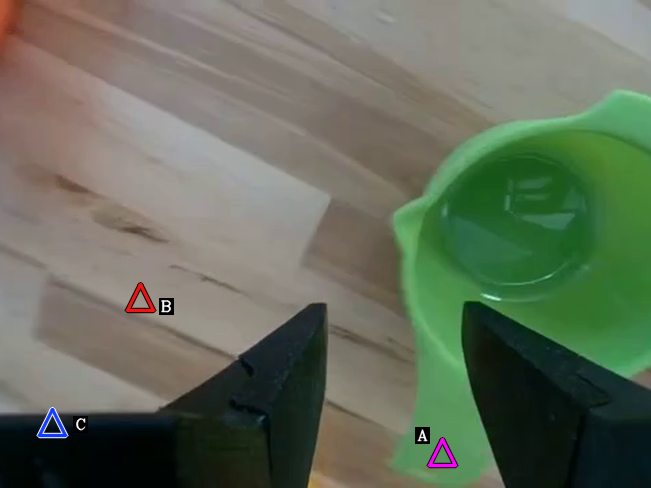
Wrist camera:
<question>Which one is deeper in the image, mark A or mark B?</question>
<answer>mark B</answer>
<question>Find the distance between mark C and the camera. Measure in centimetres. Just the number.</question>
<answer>3.6</answer>
